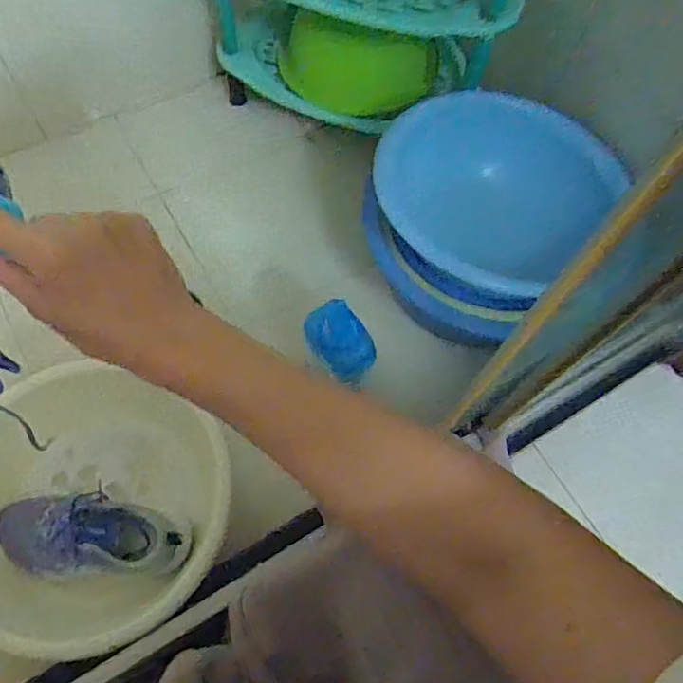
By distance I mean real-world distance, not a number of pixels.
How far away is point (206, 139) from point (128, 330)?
0.947 meters

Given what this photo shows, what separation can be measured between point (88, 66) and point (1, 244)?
92.6 cm

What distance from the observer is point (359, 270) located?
3.276ft

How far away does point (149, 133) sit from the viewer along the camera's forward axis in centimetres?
115.8

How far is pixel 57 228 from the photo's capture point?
30.5 cm

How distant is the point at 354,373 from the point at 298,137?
0.544 metres

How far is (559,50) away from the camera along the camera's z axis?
0.727 m

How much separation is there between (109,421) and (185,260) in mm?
331

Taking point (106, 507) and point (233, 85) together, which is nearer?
point (106, 507)

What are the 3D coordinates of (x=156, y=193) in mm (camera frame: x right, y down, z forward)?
(-343, -273, 1065)

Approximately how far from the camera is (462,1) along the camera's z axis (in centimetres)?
84.6

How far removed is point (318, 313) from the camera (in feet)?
2.409

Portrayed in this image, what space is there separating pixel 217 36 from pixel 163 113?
191 mm

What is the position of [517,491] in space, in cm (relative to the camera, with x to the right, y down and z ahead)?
(9.1, 7.8, 29.7)

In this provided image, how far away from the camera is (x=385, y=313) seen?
0.980 m

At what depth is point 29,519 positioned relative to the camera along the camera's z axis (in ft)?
2.425

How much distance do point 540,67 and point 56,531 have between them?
871mm

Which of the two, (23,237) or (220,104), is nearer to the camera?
(23,237)

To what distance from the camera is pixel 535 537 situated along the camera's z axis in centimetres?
28.9

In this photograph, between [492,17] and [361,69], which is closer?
[492,17]

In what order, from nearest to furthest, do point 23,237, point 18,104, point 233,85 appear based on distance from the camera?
point 23,237 → point 18,104 → point 233,85

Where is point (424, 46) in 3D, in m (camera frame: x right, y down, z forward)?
(0.144, -0.511, 0.998)

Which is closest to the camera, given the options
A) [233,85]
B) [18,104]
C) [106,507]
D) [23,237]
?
[23,237]
